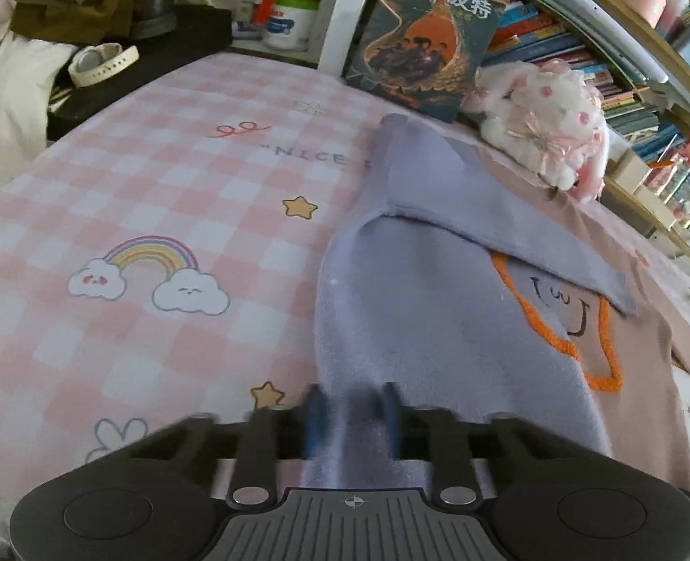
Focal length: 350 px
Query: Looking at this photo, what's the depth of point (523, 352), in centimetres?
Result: The depth is 19.6 centimetres.
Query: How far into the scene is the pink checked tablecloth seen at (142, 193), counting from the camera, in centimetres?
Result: Roughly 22.3 centimetres.
